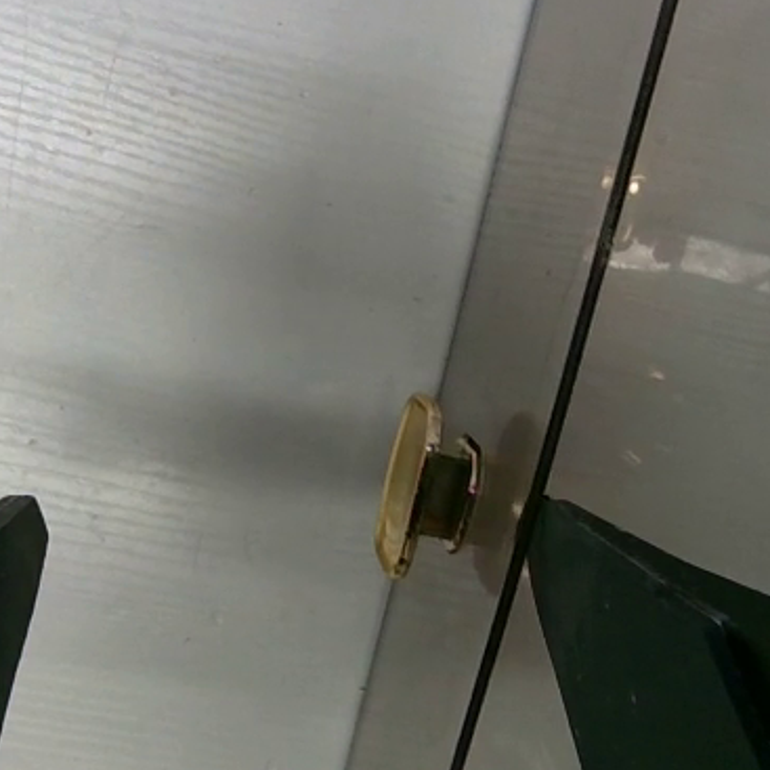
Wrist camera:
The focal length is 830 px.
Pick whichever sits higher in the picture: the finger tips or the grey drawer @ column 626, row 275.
the grey drawer @ column 626, row 275
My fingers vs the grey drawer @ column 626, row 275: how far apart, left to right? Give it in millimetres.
right 87
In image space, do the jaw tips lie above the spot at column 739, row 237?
no
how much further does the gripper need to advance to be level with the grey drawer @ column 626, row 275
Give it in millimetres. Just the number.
79
